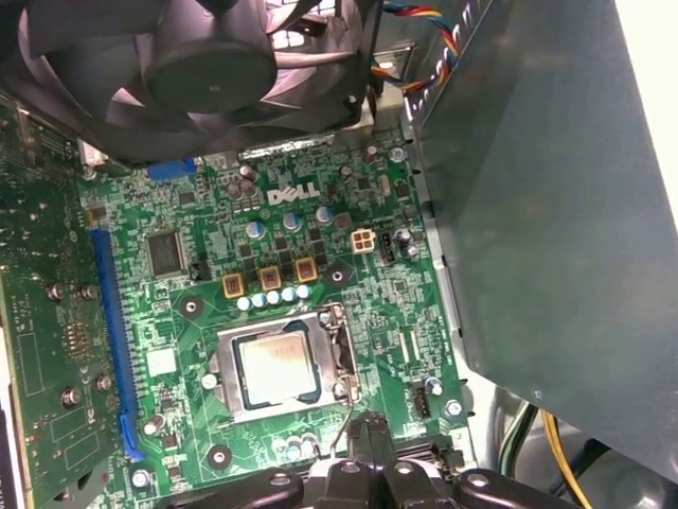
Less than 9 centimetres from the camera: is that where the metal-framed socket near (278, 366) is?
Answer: No.
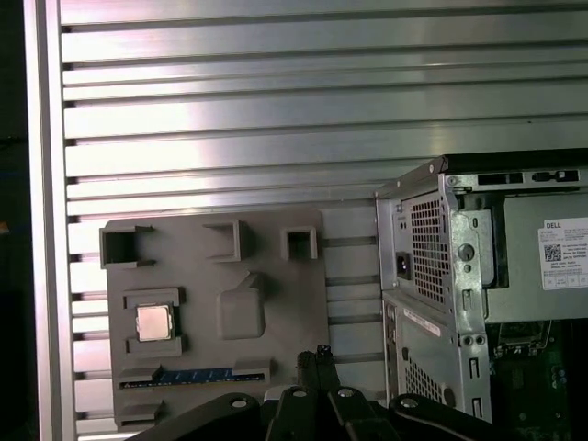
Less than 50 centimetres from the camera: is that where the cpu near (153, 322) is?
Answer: Yes.
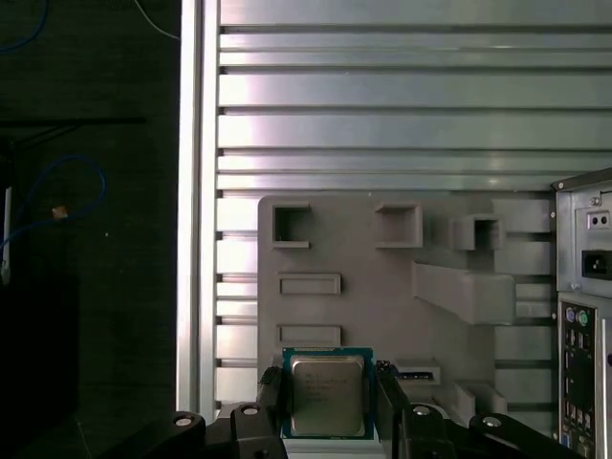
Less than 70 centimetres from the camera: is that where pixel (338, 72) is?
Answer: Yes.
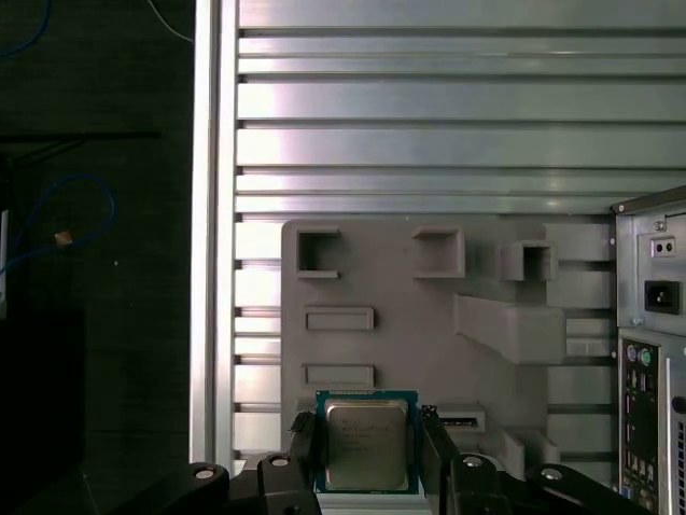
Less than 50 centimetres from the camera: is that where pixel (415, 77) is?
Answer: Yes.
